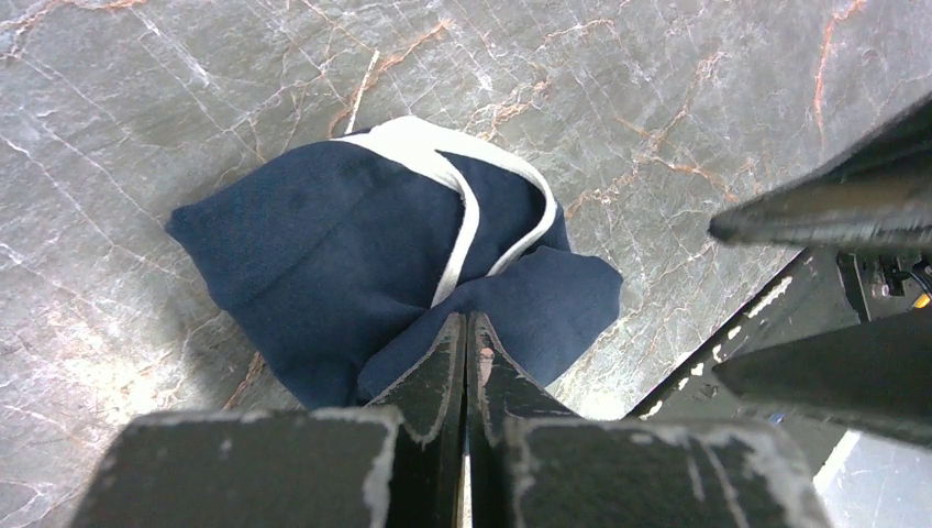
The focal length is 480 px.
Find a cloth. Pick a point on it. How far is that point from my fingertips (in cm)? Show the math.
Where the fingertips would meet: pixel (467, 325), depth: about 14.9 cm
Cloth: pixel (392, 228), depth: about 15.1 cm
Ahead = object depth - fingertip depth = 15.1 - 14.9 = 0.2 cm
Right of the fingertips: about -2.4 cm
Down from the fingertips: about -3.0 cm
Straight-line distance = sqrt(ahead^2 + right^2 + down^2) = sqrt(0.2^2 + (-2.4)^2 + (-3.0)^2) = 3.8 cm
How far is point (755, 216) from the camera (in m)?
0.106
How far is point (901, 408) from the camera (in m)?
0.102
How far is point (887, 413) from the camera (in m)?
0.103
